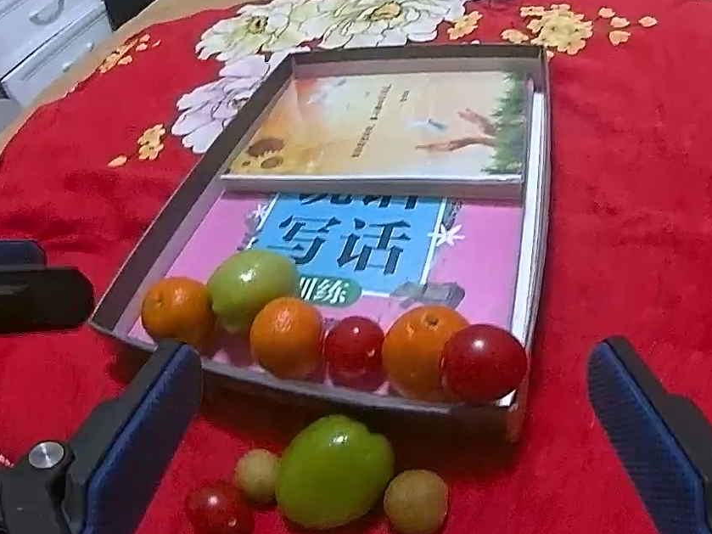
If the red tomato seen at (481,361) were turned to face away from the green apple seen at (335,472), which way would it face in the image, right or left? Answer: right
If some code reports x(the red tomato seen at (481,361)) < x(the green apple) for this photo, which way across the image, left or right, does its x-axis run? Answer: left
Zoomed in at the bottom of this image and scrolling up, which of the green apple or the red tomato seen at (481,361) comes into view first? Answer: the green apple
